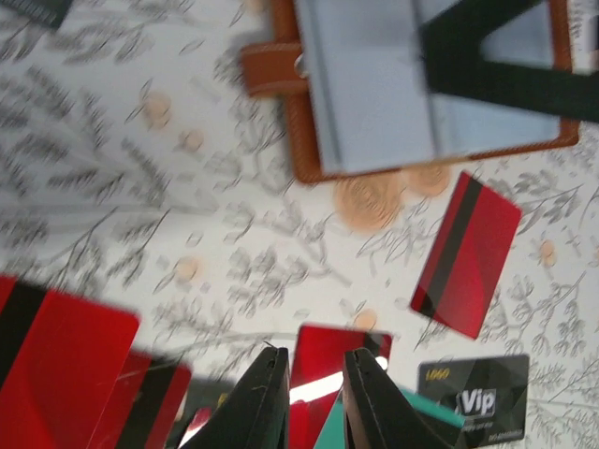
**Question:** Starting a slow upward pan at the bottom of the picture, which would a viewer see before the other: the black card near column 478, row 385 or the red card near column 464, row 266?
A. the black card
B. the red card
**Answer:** A

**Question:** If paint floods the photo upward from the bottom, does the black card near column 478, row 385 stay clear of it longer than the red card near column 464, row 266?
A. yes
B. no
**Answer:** B

